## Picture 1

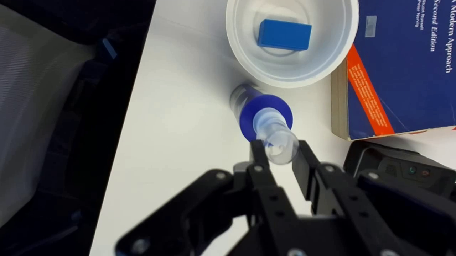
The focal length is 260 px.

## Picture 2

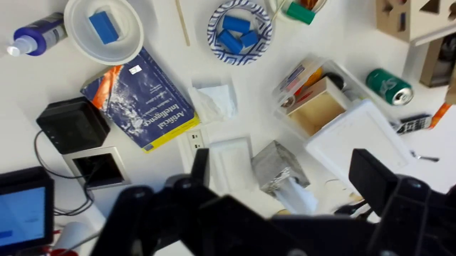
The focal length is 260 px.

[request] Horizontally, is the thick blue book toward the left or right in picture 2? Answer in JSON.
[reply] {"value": "left"}
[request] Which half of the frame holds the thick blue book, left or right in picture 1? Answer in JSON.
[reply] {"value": "right"}
